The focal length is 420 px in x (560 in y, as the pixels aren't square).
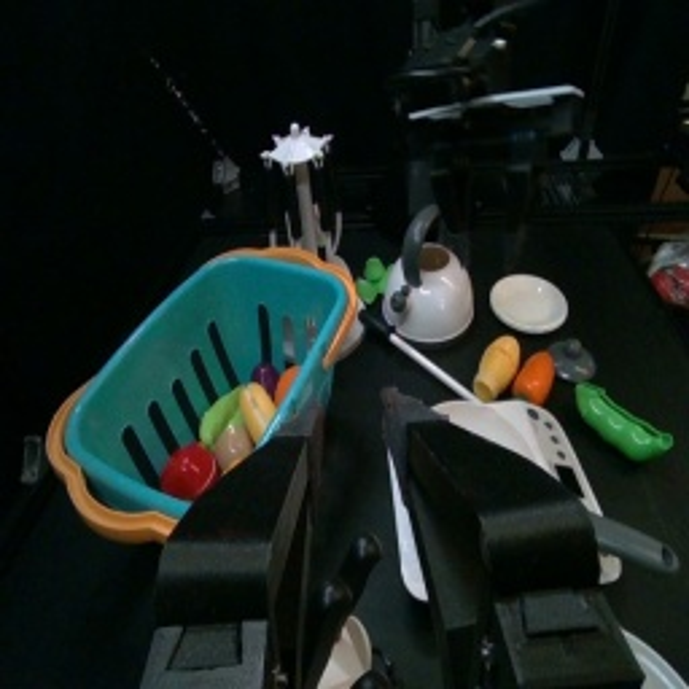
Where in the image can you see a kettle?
[431, 281]

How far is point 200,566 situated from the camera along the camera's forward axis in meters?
0.070

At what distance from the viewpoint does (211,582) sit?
0.069 metres

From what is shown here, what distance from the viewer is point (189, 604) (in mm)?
69

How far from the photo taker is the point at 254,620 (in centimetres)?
6.9
